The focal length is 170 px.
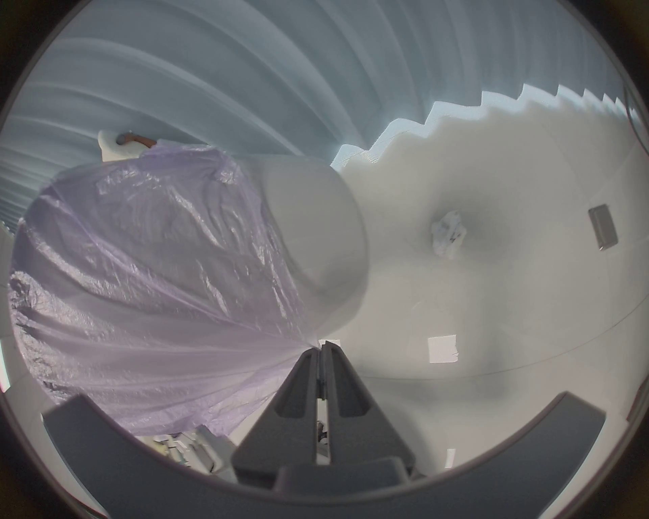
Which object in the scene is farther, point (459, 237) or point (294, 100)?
point (294, 100)

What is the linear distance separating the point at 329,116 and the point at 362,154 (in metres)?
0.206

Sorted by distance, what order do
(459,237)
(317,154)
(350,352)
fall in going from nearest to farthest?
(459,237), (350,352), (317,154)

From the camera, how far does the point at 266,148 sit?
581 millimetres

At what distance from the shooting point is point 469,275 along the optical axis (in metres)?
0.361

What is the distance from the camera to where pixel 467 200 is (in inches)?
15.14

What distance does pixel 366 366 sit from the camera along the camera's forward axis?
46.7 cm

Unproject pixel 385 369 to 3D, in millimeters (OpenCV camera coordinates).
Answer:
(176, 311, 433)

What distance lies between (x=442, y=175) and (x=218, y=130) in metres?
0.724

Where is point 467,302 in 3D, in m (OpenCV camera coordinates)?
(0.356, 0.103, 0.353)

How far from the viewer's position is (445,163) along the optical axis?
1.416ft

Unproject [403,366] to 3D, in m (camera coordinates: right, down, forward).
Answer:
(0.217, 0.288, 0.409)

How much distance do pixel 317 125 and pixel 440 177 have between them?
1.471 feet

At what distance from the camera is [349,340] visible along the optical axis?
20.45 inches

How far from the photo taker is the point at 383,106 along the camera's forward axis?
46.2 centimetres

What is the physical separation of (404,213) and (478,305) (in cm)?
32.8

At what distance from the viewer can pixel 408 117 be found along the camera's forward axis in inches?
18.41

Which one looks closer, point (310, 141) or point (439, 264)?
point (439, 264)

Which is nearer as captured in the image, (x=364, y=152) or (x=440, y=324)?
(x=440, y=324)

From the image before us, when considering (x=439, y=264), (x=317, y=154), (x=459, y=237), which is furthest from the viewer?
(x=317, y=154)

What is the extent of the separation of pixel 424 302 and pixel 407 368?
186mm

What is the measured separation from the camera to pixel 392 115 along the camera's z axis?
0.497 m

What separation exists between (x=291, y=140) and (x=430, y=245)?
54.0cm
